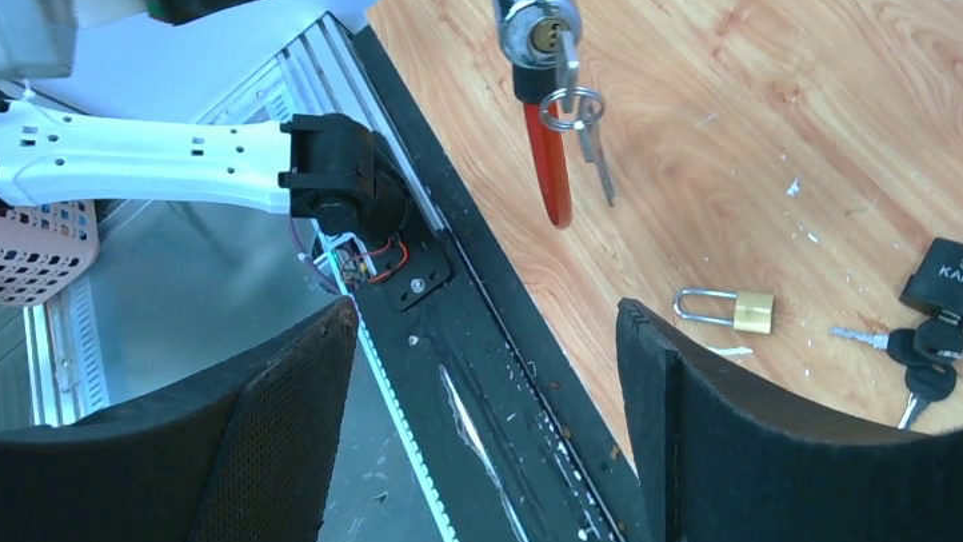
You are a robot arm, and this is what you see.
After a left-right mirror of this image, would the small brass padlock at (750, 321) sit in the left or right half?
left
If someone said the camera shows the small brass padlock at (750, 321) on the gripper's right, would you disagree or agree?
agree
